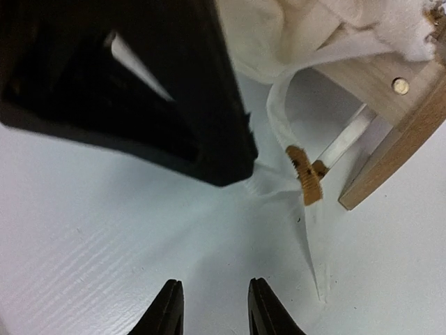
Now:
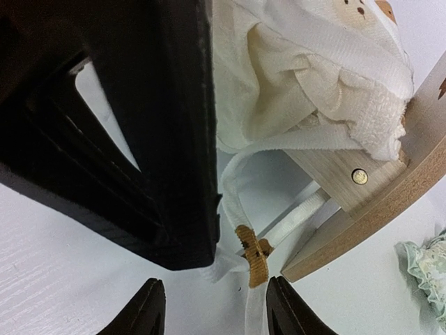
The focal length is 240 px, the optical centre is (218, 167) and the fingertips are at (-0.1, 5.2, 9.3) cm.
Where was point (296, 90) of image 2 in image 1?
[318, 6]
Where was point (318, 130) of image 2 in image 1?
[347, 38]
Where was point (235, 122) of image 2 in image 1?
[266, 51]
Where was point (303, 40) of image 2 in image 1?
out of view
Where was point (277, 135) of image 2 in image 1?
[309, 55]
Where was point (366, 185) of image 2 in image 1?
[408, 95]
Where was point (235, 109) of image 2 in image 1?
[265, 39]
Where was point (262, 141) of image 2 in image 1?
[295, 61]
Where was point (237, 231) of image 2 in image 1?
[287, 151]
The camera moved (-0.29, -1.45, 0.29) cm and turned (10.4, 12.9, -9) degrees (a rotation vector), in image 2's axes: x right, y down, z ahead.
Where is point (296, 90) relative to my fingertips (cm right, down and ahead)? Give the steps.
In image 1: (318, 6)
Lens distortion: too large to triangulate
Depth by eye ≈ 11.0 cm
Right of the camera ≈ 3.9 cm
Down from the camera ≈ -3.8 cm
Offset = (right, down, depth) - fingertips = (3.9, -3.8, 11.0) - (-0.1, 5.2, 9.3) = (4.0, -9.0, 1.7) cm
Between the fingers? no
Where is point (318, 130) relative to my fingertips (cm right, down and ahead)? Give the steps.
In image 1: (347, 38)
Lens distortion: too large to triangulate
Depth by eye ≈ 10.0 cm
Right of the camera ≈ 4.5 cm
Down from the camera ≈ -1.7 cm
Offset = (right, down, depth) - fingertips = (4.5, -1.7, 10.0) - (-0.1, 5.2, 9.3) = (4.6, -6.9, 0.7) cm
Between the fingers? no
